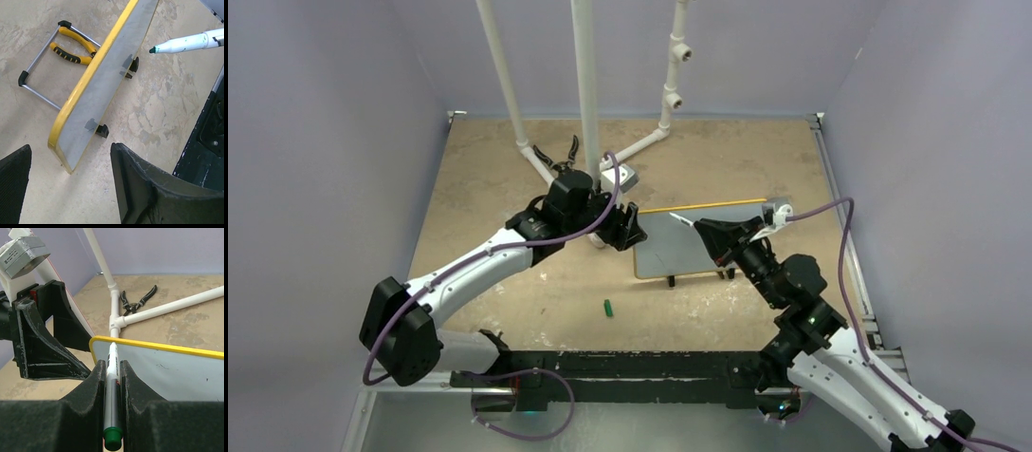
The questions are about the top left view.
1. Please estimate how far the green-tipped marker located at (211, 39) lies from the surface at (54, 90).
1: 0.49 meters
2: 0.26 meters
2
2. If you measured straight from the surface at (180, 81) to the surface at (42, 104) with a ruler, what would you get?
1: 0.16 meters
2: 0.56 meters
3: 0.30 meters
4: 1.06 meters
3
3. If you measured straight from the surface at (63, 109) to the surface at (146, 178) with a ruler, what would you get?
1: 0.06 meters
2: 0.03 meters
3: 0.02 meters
1
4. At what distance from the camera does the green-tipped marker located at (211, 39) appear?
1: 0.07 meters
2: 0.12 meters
2
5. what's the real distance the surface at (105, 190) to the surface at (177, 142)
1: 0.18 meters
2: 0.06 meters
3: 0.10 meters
1
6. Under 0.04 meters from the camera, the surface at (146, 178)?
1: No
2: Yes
1
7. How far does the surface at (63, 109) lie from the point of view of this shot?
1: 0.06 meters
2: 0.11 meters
2
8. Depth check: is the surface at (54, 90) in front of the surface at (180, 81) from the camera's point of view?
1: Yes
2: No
1
